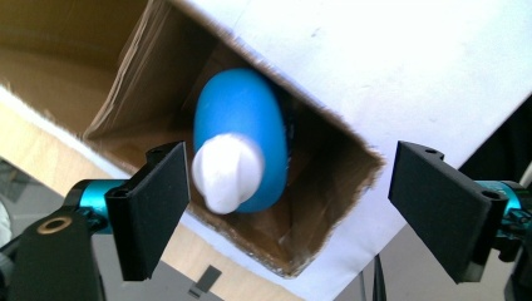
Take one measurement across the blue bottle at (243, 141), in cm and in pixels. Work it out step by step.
Actual size ≈ 4.9 cm
Edges: (195, 141), (285, 141)
Apparent size = 285 − 195 = 90 px
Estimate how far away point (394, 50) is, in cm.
28.7
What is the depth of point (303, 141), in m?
0.319
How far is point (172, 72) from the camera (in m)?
0.220
